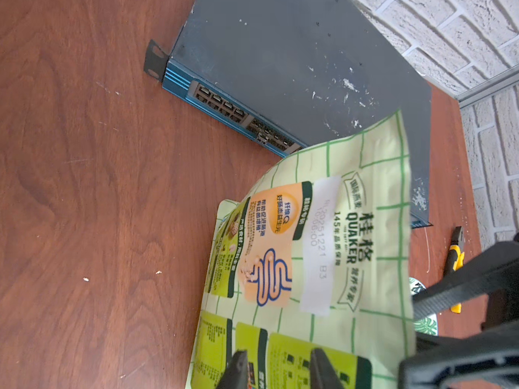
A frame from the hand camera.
Does the light green plastic pouch at <337, 255> lie on the left-hand or right-hand side of the gripper? right
How much reach is still needed along the approach axis to get level with the light green plastic pouch at <337, 255> (millimetres)? No need to be exact. 48
